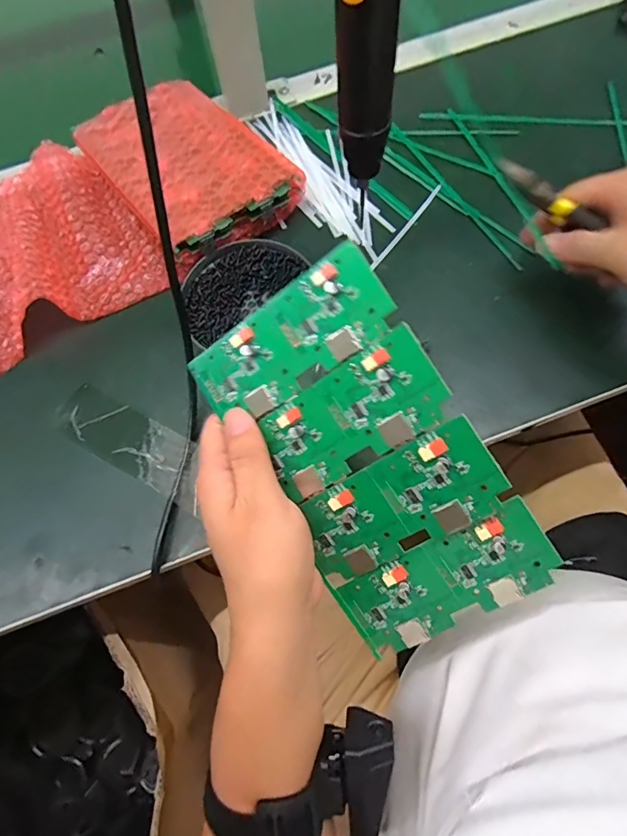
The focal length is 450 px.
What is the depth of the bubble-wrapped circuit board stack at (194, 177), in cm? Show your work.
Opposite edges: (126, 99), (247, 238)
Physical span ≈ 17.0 cm
Span in the image = √((247 - 126)² + (238 - 99)²) = 184 px
Depth = focal length × physical span / span in the image = 450 × 17.0 / 184 = 41.6 cm
